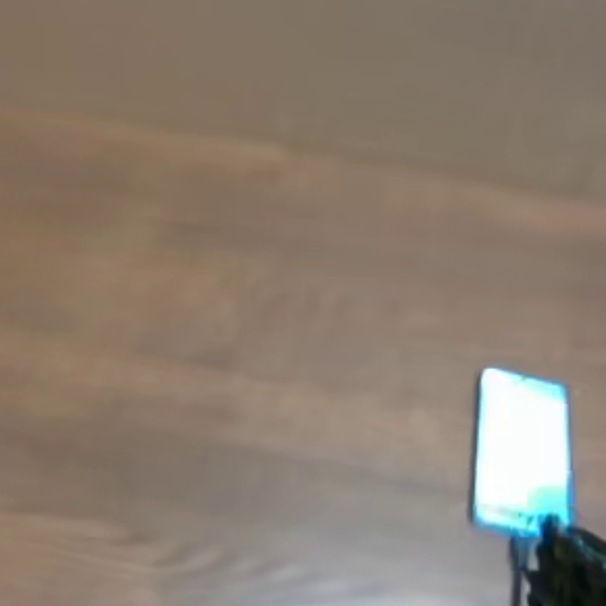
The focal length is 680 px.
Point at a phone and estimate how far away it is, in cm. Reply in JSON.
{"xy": [521, 440], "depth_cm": 57.2}
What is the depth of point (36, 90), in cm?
87.0
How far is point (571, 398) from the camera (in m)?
0.610
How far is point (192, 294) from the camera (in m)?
0.666
